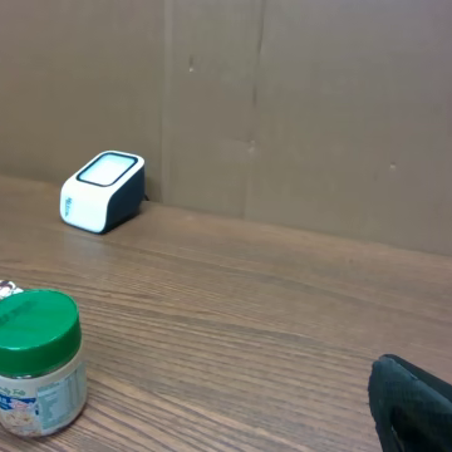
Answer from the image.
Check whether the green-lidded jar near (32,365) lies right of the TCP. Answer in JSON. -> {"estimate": false}
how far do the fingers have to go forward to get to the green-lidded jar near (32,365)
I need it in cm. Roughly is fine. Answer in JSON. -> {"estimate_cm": 12}
